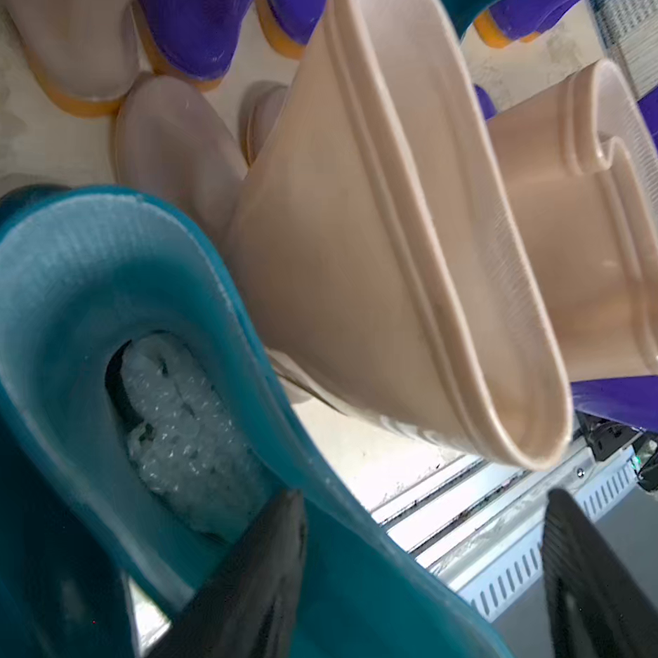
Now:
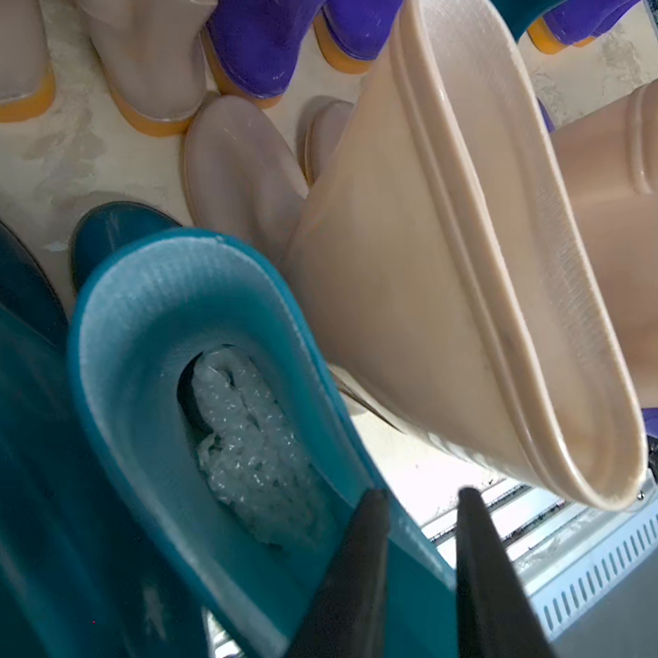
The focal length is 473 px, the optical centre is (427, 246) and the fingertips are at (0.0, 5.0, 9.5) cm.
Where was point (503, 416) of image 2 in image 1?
[438, 387]
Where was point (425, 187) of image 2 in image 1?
[359, 160]
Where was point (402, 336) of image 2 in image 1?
[340, 314]
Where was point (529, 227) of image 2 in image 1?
[463, 203]
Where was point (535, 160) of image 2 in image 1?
[468, 136]
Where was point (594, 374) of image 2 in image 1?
[524, 344]
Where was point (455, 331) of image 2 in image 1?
[390, 305]
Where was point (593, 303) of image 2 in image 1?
[522, 274]
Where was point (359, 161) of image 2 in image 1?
[295, 136]
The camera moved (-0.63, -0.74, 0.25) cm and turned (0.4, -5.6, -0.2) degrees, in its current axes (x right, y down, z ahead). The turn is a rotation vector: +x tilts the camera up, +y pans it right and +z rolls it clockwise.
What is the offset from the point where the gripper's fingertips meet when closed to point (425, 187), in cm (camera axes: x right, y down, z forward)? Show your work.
Same point in image 1: (359, 160)
Lens distortion: small, but non-square pixels can throw off triangulation
Depth by eye ≈ 15.7 cm
Right of the camera ≈ -0.1 cm
Down from the camera ≈ -1.8 cm
Offset = (right, down, depth) - fingertips = (-0.1, -1.8, 15.7) - (0.0, 5.0, 9.5) = (-0.1, -6.8, 6.2) cm
Between the fingers? no
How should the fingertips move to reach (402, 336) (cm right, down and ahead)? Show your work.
Same point in image 1: (340, 314)
Lens distortion: small
Corrected for the turn = (340, 314) rotated by (-0.4, 5.6, 0.2) degrees = (387, 316)
Disparity in y = 316 - 336 = -20 px
Pixels from centre = 316 - 246 = 70 px
Depth = (focal length × move down - pixels from centre × move ahead) / disparity = (473 × (-0.74) - 70 × 0.25) / (-20) = (-350.02 - 17.5) / (-20) = -367.52 / (-20) = 18.4 cm
Right of the camera ≈ -1.0 cm
Down from the camera ≈ 3.3 cm
Offset = (right, down, depth) - fingertips = (-1.0, 3.3, 18.4) - (0.0, 5.0, 9.5) = (-1.0, -1.7, 8.9) cm
Between the fingers? no
